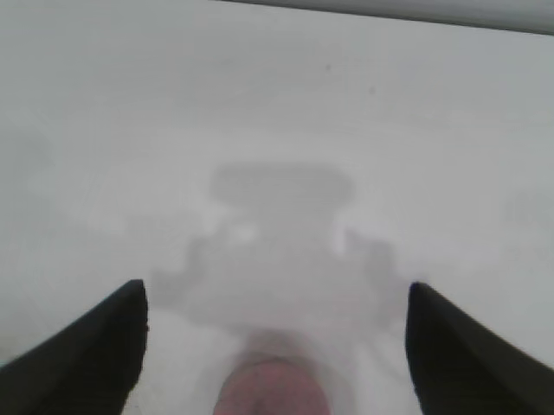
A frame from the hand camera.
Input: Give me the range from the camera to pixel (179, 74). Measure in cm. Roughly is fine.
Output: approximately 29 cm
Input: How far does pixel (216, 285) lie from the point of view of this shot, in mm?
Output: approximately 257 mm
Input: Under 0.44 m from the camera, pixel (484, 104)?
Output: yes
